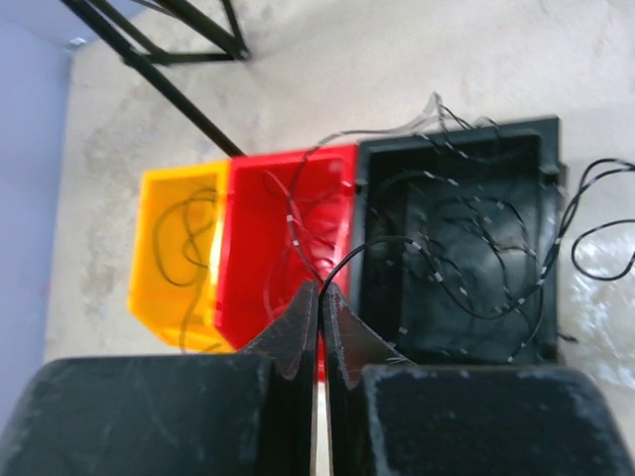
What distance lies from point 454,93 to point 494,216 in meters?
0.108

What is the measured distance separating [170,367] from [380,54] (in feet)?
1.235

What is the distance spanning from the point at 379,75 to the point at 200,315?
0.302 metres

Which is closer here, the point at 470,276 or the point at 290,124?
the point at 470,276

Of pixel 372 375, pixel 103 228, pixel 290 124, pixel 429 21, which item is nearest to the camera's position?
pixel 372 375

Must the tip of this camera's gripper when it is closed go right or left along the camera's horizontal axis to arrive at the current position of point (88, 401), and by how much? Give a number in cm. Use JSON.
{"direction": "left", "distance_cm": 1.8}

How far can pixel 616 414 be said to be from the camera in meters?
0.238

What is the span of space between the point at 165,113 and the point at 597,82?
47.9 centimetres

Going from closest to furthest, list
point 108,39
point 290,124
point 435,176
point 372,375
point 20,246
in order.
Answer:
point 372,375
point 435,176
point 108,39
point 290,124
point 20,246

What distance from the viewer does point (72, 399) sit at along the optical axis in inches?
1.24

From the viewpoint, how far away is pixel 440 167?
0.886 ft

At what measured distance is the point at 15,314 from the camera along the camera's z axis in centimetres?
63.5

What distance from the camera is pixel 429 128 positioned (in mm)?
323

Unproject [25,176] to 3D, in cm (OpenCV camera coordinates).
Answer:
(-51.6, -11.7, 66.2)

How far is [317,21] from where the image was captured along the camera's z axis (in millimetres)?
399

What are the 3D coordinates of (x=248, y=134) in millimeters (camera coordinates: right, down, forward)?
(-85, -121, 432)

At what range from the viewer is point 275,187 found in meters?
0.346

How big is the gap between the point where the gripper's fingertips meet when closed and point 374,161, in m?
0.139

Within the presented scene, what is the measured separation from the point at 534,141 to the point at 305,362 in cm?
19.5

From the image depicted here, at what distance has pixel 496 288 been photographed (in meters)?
0.278

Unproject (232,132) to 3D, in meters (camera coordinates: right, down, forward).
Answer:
(-0.106, -0.128, 0.446)

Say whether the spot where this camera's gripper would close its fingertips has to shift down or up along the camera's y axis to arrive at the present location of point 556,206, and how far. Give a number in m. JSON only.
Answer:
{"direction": "up", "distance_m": 0.037}

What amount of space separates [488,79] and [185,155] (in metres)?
0.354

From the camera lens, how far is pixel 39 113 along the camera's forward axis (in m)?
0.688

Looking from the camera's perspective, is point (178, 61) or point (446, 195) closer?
point (446, 195)

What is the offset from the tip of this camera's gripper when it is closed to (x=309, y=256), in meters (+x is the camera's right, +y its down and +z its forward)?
(-0.014, -0.006, 0.214)
